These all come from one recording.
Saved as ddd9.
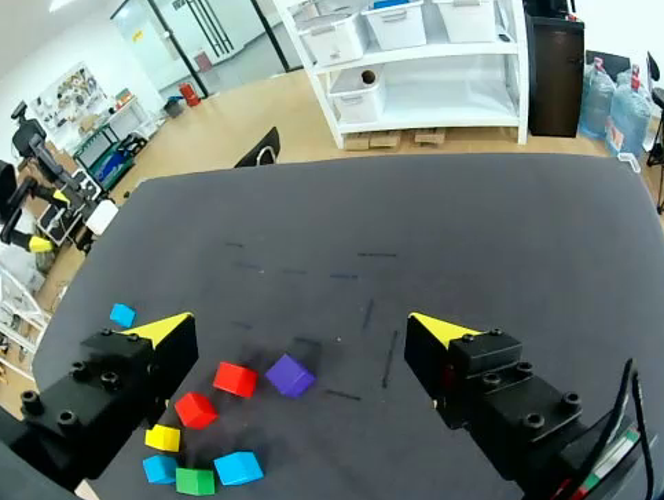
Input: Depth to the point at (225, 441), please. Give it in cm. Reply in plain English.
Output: I'd say 24.9 centimetres.
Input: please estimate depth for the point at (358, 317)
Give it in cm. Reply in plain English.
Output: About 29.8 centimetres from the camera.
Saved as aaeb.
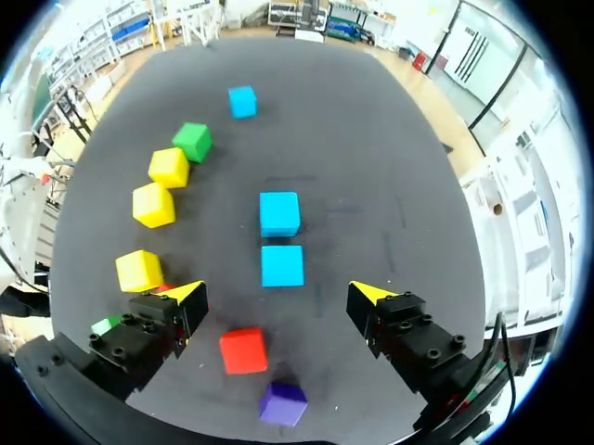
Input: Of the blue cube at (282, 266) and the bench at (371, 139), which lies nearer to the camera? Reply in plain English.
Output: The closer one is the blue cube.
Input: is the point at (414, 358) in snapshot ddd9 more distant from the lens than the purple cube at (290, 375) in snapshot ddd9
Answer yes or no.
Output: no
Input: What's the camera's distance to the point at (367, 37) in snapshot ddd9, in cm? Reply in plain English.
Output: Maybe 121.9 centimetres.
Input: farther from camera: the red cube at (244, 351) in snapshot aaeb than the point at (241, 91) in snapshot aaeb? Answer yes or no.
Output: no
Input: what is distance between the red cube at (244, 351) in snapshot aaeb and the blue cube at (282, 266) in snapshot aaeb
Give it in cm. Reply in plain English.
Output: Just about 7.1 centimetres.
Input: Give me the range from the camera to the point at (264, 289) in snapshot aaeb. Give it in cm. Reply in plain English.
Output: 15.9 centimetres, roughly.
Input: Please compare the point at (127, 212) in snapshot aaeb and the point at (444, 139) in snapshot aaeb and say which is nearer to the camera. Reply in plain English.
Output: the point at (127, 212) in snapshot aaeb
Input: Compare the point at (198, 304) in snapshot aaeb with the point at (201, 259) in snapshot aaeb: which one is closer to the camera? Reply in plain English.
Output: The point at (198, 304) in snapshot aaeb is the nearer one.
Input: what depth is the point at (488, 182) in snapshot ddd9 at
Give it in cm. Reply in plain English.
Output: 33.5 centimetres or so.
